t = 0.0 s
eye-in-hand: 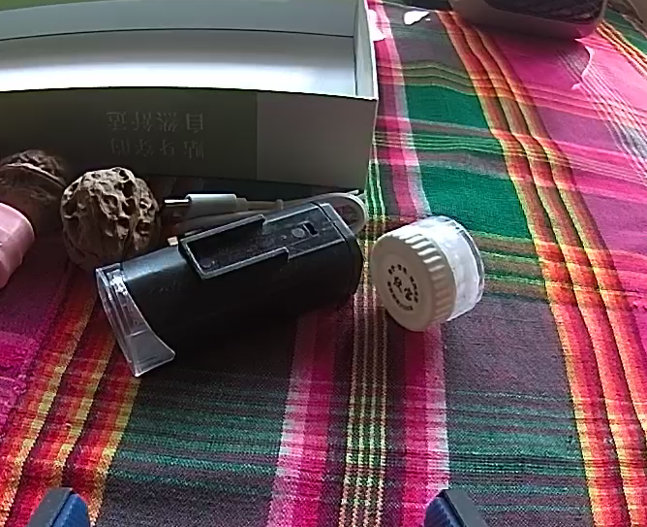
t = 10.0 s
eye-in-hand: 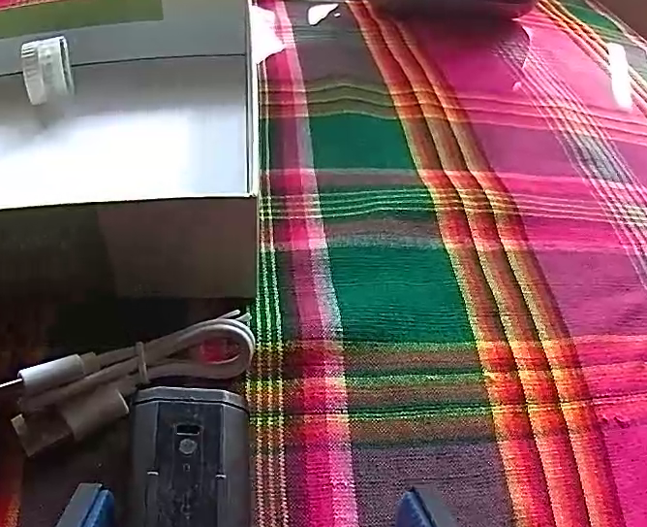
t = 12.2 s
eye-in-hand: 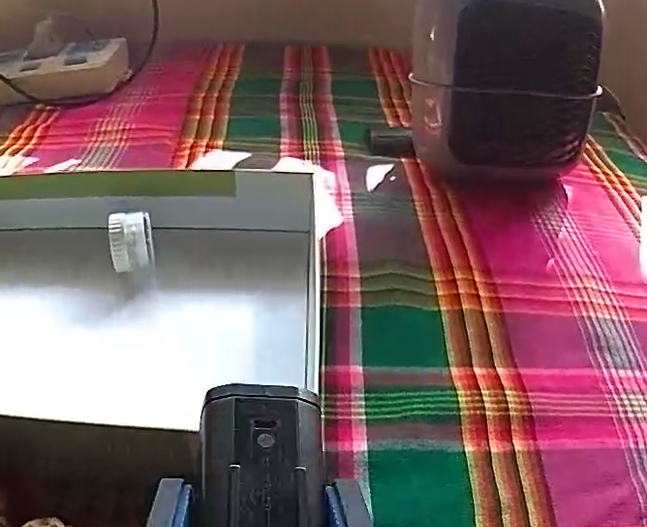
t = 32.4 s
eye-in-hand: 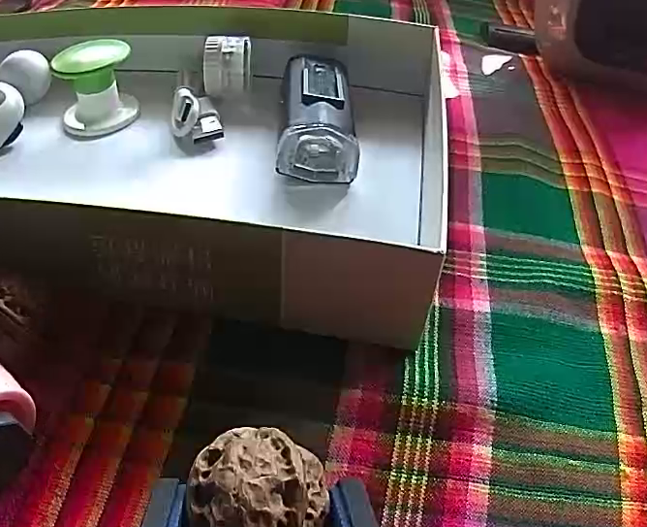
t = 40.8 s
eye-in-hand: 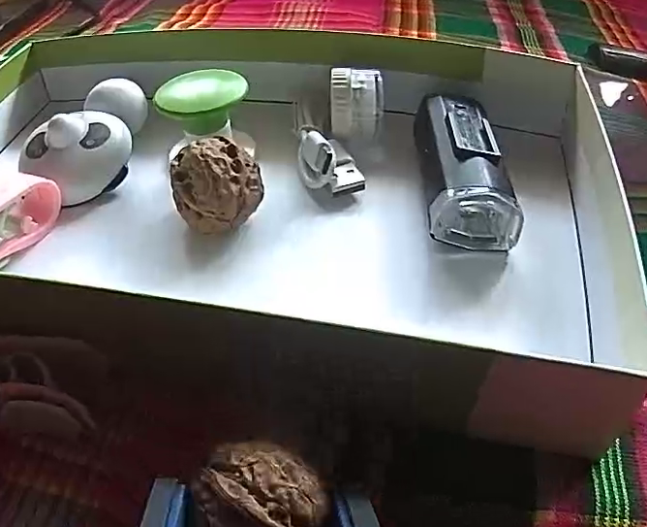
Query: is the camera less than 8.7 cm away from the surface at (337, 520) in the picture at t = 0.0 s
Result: no
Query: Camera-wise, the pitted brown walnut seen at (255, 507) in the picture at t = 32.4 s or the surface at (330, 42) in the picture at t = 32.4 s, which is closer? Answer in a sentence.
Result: The pitted brown walnut seen at (255, 507) in the picture at t = 32.4 s is in front.
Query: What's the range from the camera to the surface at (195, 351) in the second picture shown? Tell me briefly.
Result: Close to 13.9 cm.
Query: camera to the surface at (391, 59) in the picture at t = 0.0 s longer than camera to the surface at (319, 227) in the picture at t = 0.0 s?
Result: yes
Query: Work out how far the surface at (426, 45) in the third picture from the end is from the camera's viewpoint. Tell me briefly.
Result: Looks like 31.6 cm.
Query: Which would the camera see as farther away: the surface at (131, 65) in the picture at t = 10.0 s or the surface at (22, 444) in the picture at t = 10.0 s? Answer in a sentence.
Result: The surface at (131, 65) in the picture at t = 10.0 s is more distant.
